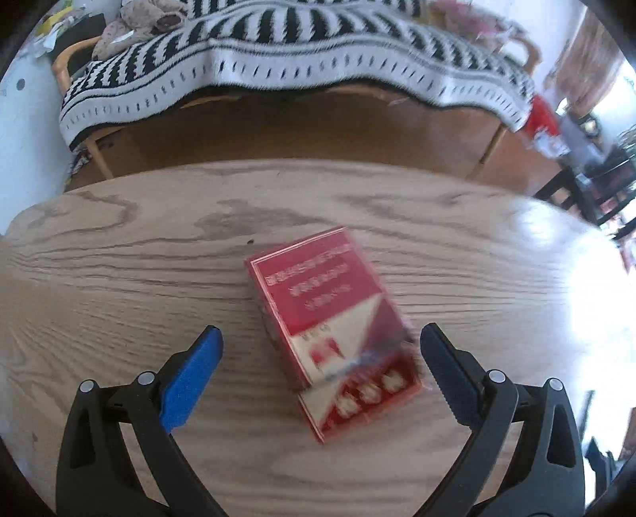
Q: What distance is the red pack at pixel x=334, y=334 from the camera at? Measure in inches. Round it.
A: 4 inches
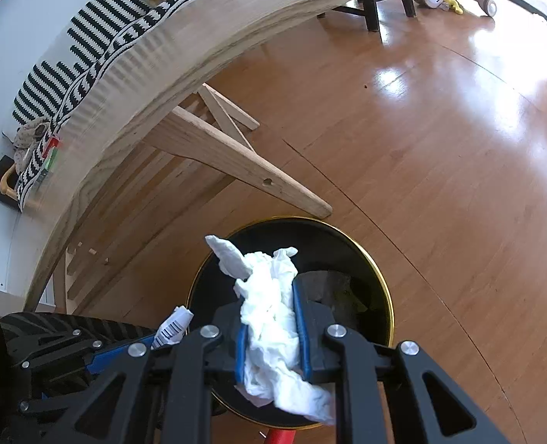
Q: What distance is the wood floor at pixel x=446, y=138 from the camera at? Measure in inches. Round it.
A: 19 inches
